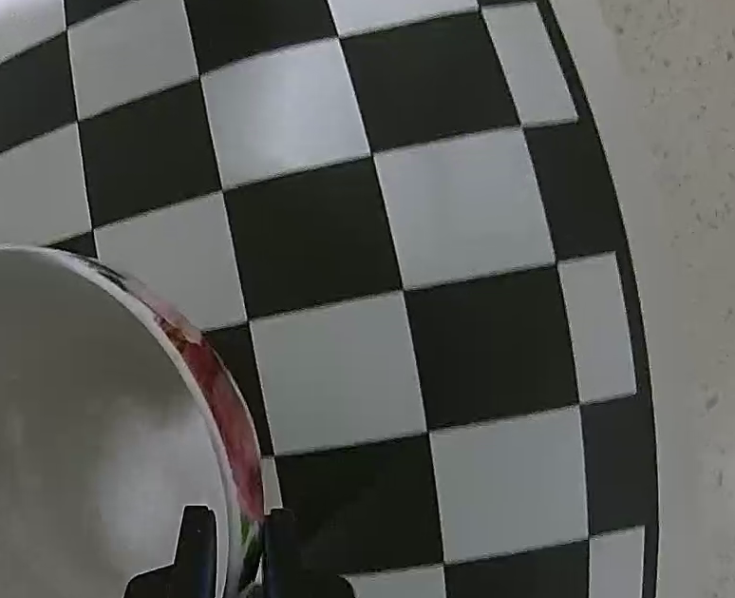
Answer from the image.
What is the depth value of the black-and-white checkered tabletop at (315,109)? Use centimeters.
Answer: 17.3 centimeters, roughly.
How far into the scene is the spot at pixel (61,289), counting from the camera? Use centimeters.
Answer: About 14.0 centimeters.
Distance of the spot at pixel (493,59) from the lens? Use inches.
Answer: I'd estimate 6.7 inches.
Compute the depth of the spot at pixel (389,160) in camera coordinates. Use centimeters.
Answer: The spot at pixel (389,160) sits about 17.2 centimeters away.
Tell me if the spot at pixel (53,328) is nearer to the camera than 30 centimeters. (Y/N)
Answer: Y
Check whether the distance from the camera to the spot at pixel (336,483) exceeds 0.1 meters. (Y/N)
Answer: Y
